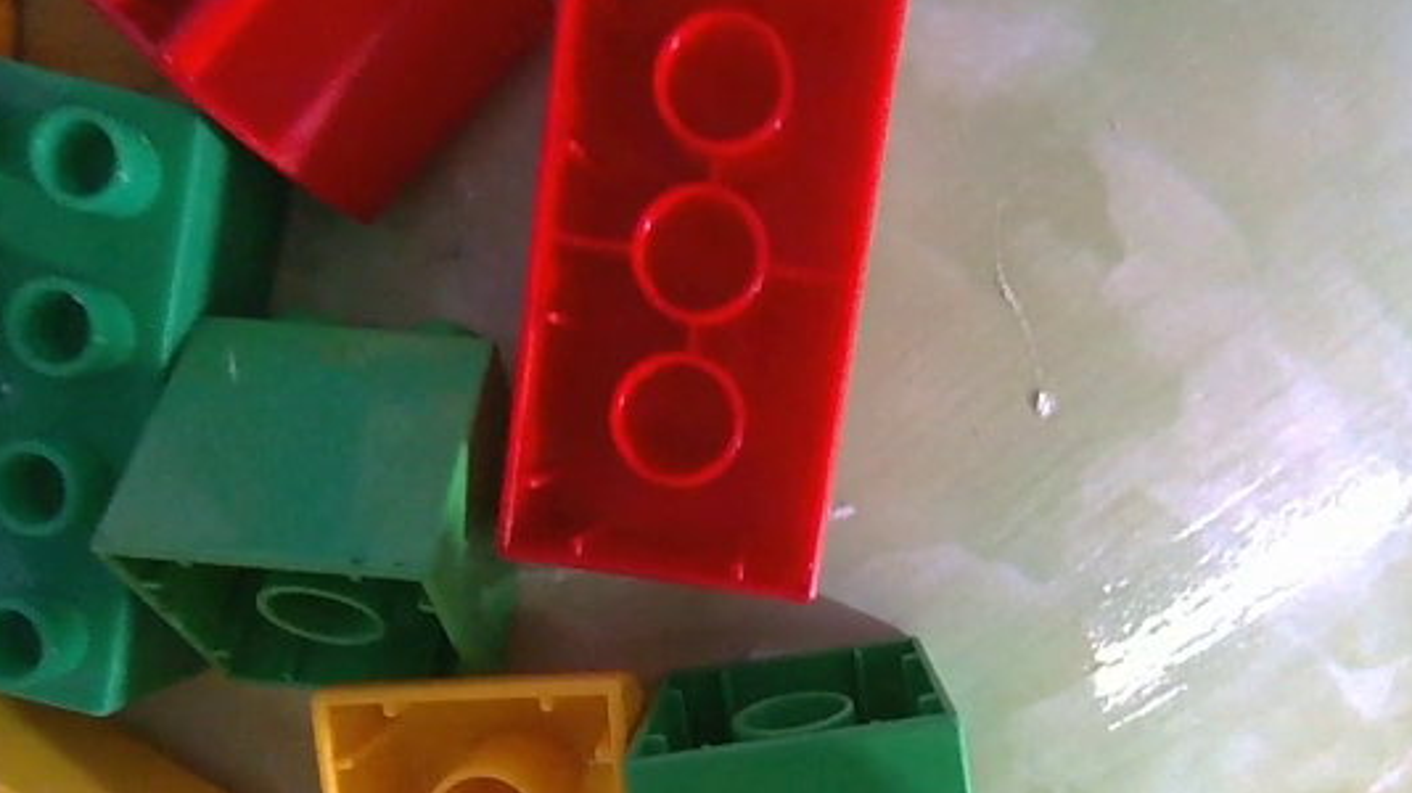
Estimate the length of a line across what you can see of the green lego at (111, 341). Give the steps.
Actual size: about 6.3 cm
Endpoints: (111, 88), (111, 712)
Size in pixels = 712 - 88 = 624 px
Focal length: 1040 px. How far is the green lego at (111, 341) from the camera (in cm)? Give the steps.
Depth = focal length * actual size / size in pixels = 1040 * 6.3 / 624 = 10.5 cm
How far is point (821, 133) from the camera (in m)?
0.10
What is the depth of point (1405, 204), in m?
0.12
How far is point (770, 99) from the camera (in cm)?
10.0
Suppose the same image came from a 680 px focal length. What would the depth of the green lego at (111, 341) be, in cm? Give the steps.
Depth = focal length * actual size / size in pixels = 680 * 6.3 / 624 = 6.9 cm
